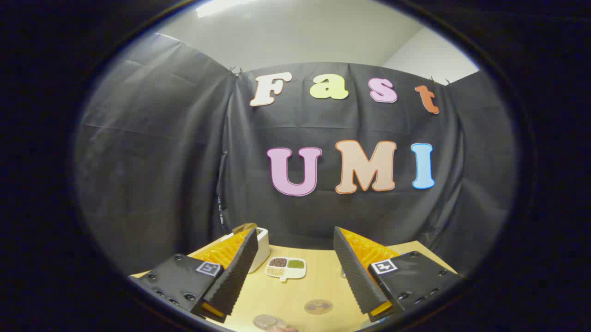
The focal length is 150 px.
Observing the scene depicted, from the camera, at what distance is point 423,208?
2.243ft

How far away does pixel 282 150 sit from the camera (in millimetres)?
801

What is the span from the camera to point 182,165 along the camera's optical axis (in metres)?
0.585

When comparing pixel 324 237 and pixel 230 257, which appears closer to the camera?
pixel 230 257

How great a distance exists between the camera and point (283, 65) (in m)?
0.812

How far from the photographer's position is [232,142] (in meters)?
0.828

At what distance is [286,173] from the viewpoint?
2.620 feet

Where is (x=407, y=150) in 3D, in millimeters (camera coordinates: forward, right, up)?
(710, 625, 145)

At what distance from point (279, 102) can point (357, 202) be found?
2.578 ft

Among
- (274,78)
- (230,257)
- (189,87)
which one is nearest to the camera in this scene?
(230,257)

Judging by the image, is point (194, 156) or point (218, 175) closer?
point (194, 156)

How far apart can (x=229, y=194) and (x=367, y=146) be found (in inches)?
33.23

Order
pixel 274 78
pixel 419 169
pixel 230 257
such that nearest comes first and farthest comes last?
pixel 230 257 < pixel 419 169 < pixel 274 78

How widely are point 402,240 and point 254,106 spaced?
1.347 metres

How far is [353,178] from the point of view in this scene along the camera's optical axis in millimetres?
751

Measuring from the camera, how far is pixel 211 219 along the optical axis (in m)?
0.730

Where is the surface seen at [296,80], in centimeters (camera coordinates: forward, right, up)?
(79.6, -2.5, 67.0)

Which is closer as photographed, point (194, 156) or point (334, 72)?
point (194, 156)

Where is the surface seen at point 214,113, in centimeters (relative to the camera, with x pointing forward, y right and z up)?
(75.9, -52.3, 41.3)

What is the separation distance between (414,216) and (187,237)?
1.303m

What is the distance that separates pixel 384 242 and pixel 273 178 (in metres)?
0.802

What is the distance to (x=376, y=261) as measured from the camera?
0.079 meters

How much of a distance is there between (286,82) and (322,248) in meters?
1.186
